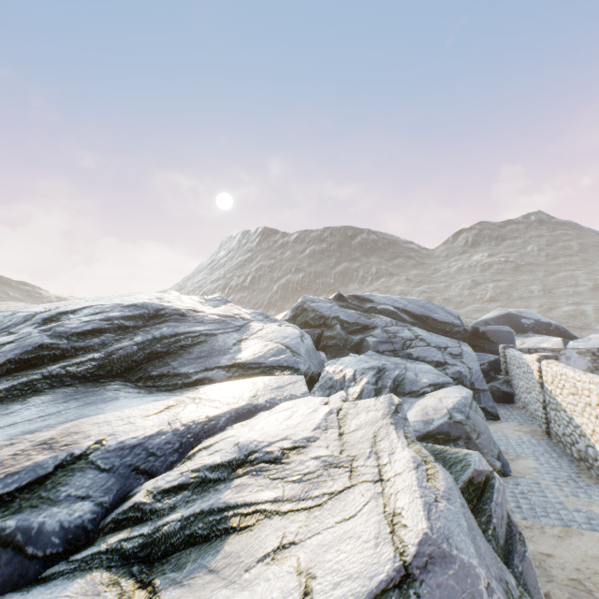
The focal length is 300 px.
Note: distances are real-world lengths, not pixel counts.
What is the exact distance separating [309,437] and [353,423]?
0.76 m

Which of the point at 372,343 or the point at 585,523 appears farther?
the point at 372,343

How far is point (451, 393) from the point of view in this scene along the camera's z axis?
1048 cm

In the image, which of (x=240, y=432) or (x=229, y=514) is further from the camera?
(x=240, y=432)

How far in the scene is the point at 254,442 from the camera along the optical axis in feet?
14.7

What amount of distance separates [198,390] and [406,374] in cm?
830

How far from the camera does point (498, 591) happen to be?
91.6 inches

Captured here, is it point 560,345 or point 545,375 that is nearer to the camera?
point 545,375

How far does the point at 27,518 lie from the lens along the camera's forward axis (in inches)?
149

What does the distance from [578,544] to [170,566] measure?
8.10m

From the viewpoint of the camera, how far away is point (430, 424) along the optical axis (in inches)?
342

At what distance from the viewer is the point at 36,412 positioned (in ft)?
22.7

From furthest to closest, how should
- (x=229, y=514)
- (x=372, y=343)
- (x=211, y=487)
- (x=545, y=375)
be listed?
(x=372, y=343), (x=545, y=375), (x=211, y=487), (x=229, y=514)

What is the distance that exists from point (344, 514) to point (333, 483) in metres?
0.48

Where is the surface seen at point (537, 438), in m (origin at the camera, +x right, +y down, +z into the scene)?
(9.39, 5.48, 11.81)

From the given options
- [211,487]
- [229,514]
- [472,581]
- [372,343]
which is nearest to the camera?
[472,581]

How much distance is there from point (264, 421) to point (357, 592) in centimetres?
346

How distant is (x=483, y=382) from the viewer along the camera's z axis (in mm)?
14789

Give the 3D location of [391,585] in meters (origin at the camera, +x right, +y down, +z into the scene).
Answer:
(0.68, 2.12, 2.22)

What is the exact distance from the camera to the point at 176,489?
4176 millimetres

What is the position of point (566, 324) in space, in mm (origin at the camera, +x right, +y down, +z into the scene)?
(38727, 3595, 43406)

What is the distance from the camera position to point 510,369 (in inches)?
664

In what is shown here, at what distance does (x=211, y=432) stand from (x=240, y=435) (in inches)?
51.2
